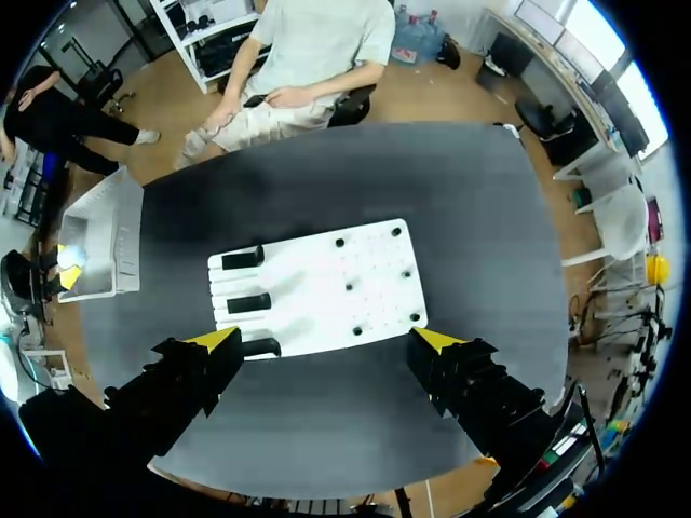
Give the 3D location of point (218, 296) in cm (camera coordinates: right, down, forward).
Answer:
(-16.7, 6.5, 30.1)

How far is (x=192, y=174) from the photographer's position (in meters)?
0.351

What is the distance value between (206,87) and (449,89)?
6.578ft

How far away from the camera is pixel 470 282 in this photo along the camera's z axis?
0.999 ft

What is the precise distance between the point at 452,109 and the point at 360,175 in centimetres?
153.6

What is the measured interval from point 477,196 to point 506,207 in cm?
7.2

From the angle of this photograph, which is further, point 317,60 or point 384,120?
point 384,120

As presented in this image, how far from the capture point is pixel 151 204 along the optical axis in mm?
342

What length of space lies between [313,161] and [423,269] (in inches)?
9.32

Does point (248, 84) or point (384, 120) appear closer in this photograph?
point (248, 84)

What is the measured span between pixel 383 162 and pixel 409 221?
4.19 inches

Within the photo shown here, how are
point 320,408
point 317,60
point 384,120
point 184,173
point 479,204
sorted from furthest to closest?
point 384,120
point 317,60
point 184,173
point 479,204
point 320,408

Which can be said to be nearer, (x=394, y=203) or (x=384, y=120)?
(x=394, y=203)

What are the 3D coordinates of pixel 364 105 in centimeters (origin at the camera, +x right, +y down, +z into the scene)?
(12.9, -60.6, 79.9)

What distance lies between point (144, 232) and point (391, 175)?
1.529 feet

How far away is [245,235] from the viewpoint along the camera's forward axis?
1.065 feet

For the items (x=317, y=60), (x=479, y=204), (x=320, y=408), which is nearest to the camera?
(x=320, y=408)

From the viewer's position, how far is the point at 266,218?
1.079 ft

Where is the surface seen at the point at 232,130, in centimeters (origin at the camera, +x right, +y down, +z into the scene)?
(-32.3, -39.3, 60.9)

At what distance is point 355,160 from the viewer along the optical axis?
1.131ft

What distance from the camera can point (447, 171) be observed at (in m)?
0.340

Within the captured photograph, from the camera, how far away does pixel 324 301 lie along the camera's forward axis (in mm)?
298

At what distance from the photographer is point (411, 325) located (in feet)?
0.948
